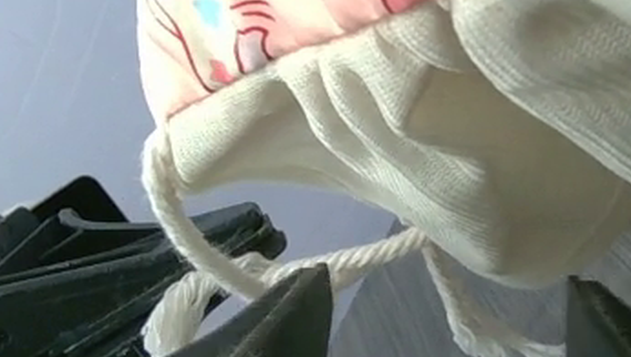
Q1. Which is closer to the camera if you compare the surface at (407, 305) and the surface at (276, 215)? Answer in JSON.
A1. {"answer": "surface at (407, 305)"}

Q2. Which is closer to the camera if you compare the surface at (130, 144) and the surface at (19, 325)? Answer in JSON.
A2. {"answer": "surface at (19, 325)"}

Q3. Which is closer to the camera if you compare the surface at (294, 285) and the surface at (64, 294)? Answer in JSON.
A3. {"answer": "surface at (294, 285)"}

